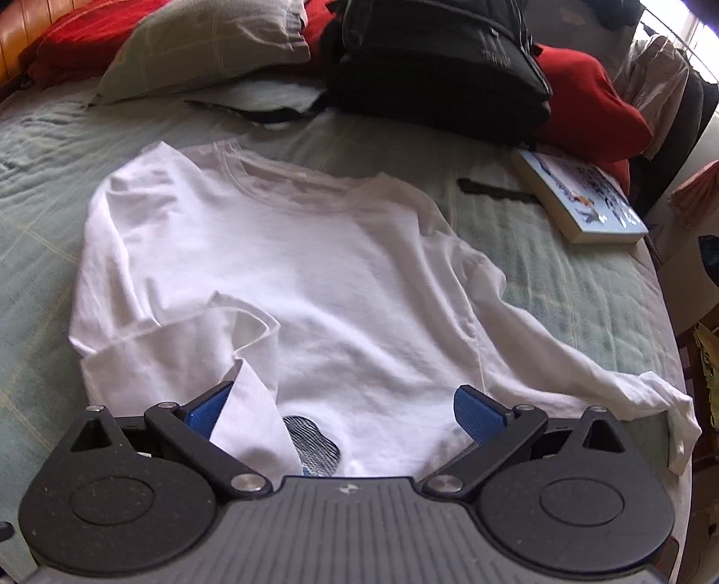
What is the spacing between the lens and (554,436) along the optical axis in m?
0.075

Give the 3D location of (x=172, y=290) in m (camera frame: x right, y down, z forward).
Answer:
(-0.119, -0.012, 0.206)

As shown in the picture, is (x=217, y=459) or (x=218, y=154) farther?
(x=218, y=154)

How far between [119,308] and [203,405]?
0.465 ft

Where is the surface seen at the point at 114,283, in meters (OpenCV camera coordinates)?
(-0.161, -0.017, 0.190)

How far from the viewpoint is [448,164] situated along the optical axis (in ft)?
1.314

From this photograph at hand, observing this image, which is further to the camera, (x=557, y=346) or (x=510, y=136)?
(x=510, y=136)

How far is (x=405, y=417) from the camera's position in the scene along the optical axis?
221 millimetres

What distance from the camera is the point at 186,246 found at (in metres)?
0.240

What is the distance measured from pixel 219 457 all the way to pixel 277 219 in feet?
0.867

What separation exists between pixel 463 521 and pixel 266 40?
1.963ft

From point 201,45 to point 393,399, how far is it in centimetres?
59.7

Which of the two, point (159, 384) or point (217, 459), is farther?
point (159, 384)

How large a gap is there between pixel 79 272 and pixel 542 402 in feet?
1.200

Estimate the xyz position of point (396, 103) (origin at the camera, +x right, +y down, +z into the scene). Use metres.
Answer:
(0.067, -0.286, 0.400)

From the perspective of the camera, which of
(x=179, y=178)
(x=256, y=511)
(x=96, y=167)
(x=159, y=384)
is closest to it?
(x=256, y=511)

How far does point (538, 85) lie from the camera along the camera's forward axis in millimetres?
311

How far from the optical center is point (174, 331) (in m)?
0.141

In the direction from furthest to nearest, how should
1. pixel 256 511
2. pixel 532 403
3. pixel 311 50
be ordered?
1. pixel 311 50
2. pixel 532 403
3. pixel 256 511

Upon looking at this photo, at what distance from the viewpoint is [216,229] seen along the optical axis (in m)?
0.276

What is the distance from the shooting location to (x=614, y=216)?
0.413 m

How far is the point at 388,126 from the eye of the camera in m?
0.431

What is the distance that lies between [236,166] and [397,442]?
323mm
